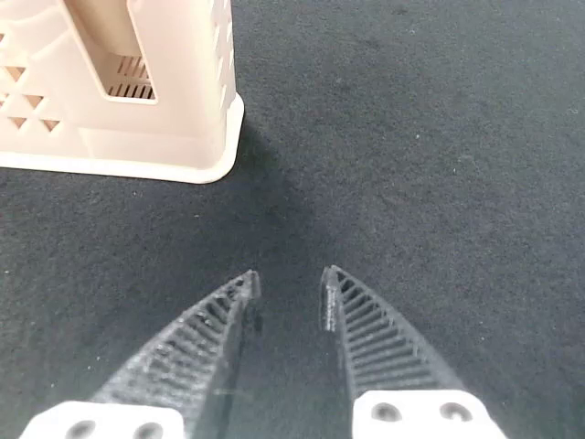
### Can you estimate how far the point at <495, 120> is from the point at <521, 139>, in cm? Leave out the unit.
1.8

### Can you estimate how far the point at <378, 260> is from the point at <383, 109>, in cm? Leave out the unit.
9.4

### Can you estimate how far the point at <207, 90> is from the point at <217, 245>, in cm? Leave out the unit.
7.3

